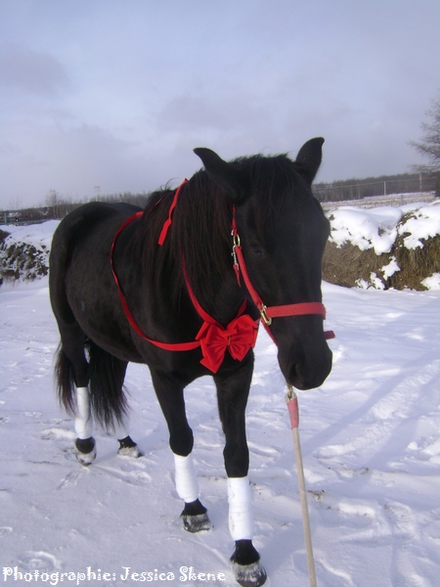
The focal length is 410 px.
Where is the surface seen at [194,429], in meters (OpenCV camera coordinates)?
(-0.21, 1.13, 3.40)

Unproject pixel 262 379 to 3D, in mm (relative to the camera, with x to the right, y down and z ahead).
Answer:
(451, 908, 4367)

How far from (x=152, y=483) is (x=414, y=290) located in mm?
7486

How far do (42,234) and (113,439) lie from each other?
41.8 feet

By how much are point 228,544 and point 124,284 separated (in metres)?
1.52

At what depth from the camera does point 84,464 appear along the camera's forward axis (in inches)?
118

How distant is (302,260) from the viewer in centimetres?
151

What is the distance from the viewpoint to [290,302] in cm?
151

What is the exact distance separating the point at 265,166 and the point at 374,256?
25.5 feet

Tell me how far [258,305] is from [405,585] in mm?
1405

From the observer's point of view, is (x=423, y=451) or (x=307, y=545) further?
(x=423, y=451)

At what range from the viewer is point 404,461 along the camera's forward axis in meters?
2.74

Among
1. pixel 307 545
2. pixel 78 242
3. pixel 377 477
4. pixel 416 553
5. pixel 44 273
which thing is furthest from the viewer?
pixel 44 273

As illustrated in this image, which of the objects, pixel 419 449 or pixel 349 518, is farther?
pixel 419 449

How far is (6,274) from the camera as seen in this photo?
13.6m

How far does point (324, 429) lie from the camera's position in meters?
3.28

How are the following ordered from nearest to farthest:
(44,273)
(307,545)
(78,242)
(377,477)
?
(307,545) < (377,477) < (78,242) < (44,273)

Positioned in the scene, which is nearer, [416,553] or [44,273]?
[416,553]

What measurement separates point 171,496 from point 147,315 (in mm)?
1228

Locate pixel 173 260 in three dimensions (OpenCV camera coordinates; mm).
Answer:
(-238, -168, 2113)

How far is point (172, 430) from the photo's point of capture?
222 cm

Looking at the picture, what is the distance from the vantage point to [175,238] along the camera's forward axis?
6.63 feet

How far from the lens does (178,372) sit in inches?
84.0
